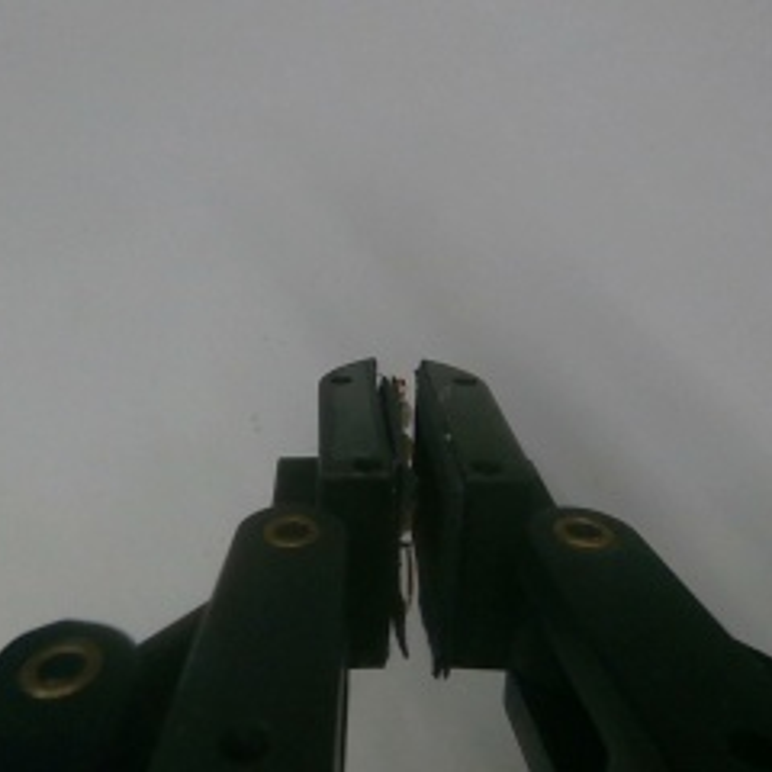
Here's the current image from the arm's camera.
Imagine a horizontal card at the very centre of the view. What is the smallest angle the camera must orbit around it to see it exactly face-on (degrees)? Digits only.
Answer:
26
